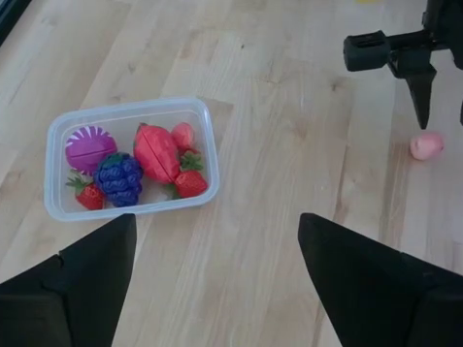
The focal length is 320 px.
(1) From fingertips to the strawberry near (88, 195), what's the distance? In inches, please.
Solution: 9.8
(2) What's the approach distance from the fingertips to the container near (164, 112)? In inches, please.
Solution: 10.1
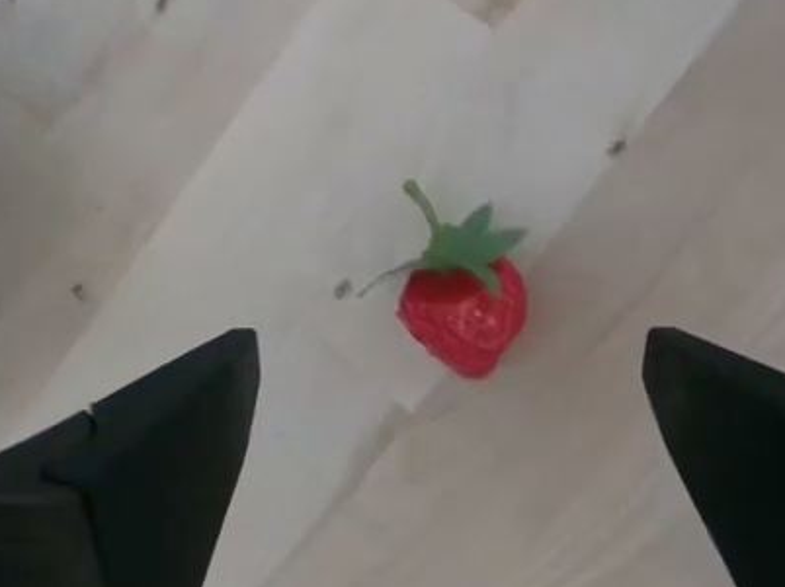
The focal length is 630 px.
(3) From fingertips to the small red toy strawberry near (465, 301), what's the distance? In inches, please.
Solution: 1.6
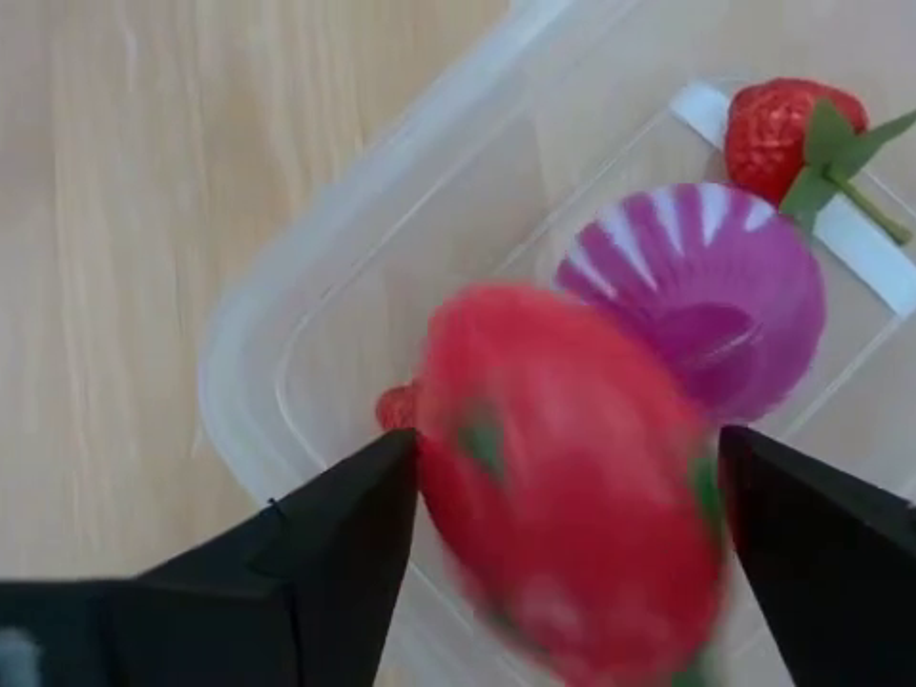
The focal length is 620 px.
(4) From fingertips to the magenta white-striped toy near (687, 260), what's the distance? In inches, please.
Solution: 1.6
